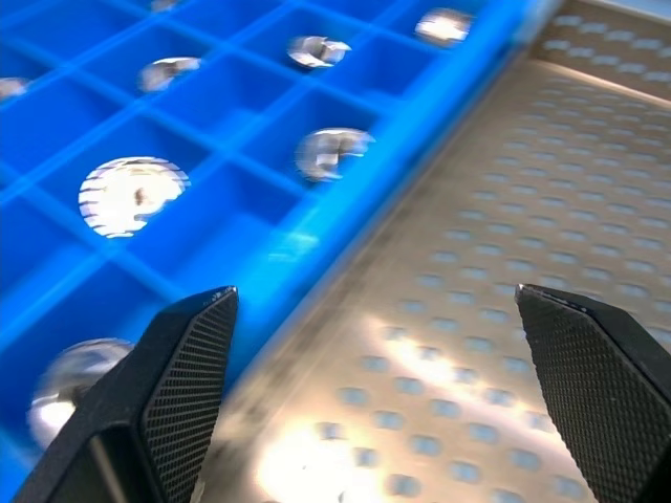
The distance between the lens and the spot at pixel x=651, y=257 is 21.3 cm.
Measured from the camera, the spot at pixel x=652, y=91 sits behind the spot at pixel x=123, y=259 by 11.9 cm.
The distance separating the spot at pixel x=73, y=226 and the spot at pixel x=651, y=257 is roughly 27.3 cm.
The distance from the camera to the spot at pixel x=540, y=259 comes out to 21.0 cm.
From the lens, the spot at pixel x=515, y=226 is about 22.0 cm away.
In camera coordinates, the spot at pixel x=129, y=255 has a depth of 15.3 cm.
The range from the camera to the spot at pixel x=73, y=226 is 16.1 cm.
